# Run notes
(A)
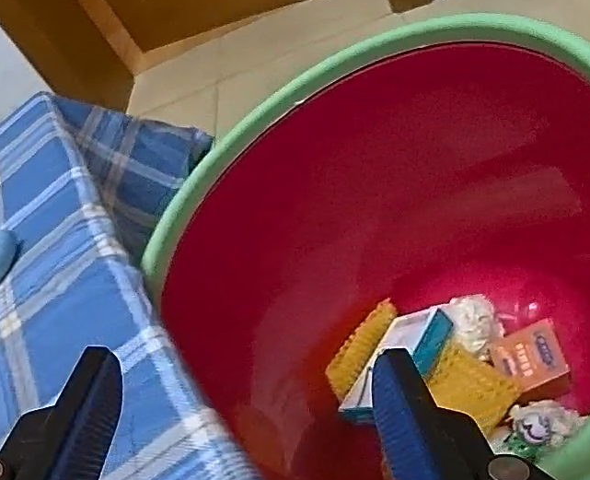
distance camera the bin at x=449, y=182 351 mm
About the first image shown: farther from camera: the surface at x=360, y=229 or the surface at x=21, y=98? The surface at x=21, y=98
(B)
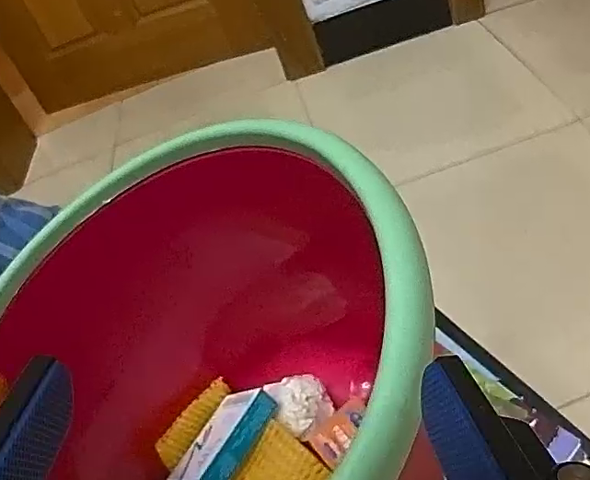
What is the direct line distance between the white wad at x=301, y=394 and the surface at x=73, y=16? 1428 mm
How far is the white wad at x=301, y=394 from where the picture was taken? 422 mm
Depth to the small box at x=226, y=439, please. 374 mm
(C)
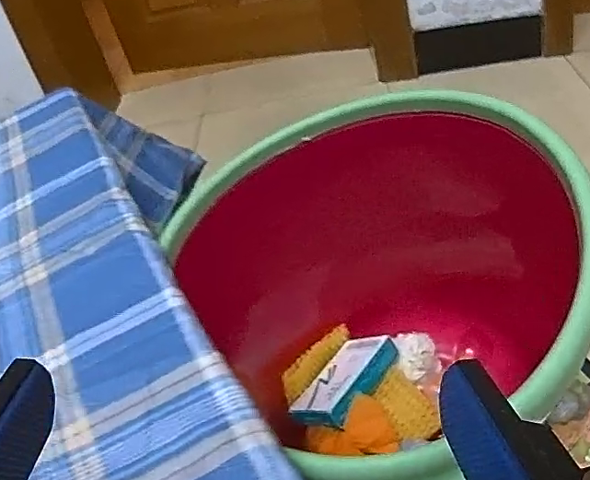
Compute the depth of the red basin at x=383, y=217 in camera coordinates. 418 mm
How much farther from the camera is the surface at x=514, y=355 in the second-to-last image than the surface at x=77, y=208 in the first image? 454 mm
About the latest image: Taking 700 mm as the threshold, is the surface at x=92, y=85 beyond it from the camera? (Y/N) Y
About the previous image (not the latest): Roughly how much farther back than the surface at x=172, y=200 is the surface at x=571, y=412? 329 mm
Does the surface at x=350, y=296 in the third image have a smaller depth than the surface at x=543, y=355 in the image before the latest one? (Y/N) Y
